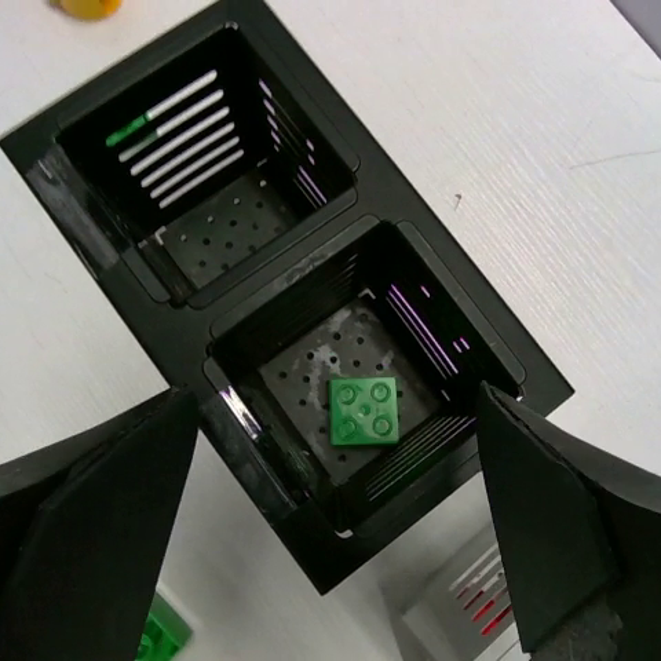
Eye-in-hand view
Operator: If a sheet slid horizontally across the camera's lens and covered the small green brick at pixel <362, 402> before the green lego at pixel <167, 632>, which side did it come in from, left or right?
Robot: Right.
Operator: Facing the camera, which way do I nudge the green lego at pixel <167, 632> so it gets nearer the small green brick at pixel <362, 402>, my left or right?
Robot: Left.
